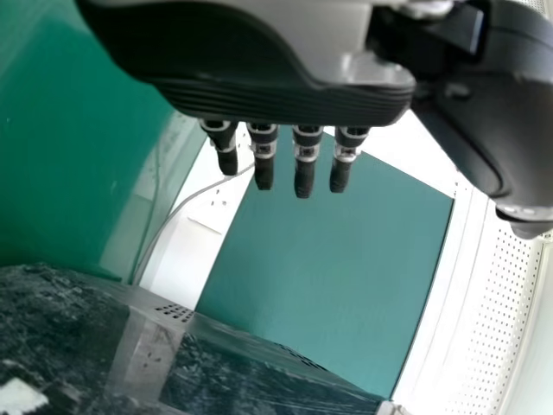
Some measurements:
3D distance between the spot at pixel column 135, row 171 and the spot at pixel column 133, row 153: 1.2 inches
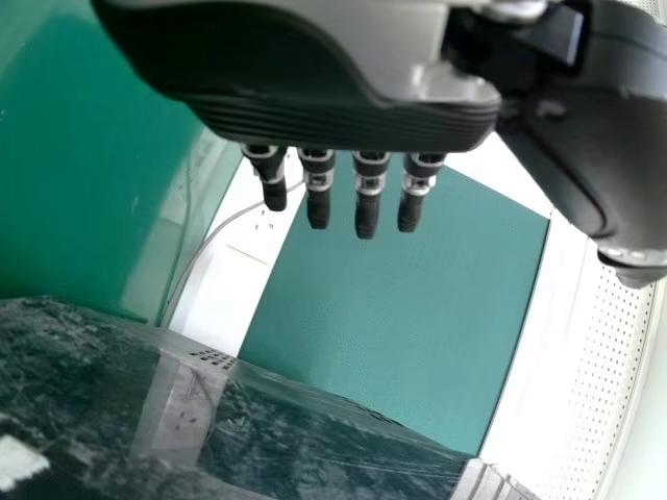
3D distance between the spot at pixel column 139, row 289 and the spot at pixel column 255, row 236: 10.6 inches
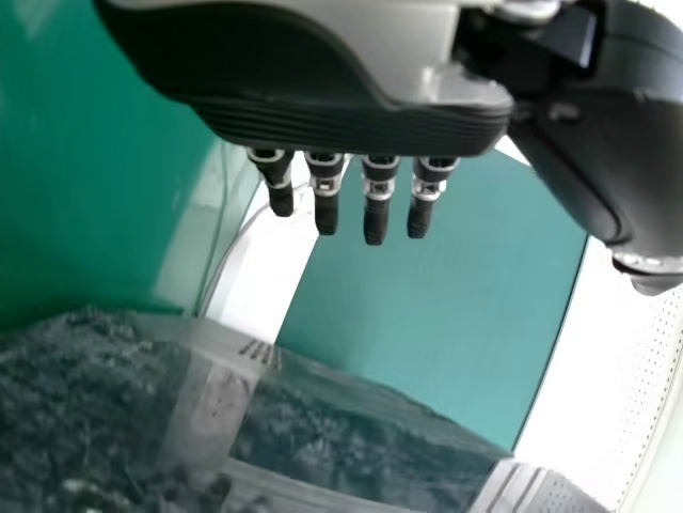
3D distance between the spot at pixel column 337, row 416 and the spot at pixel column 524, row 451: 26.7 inches
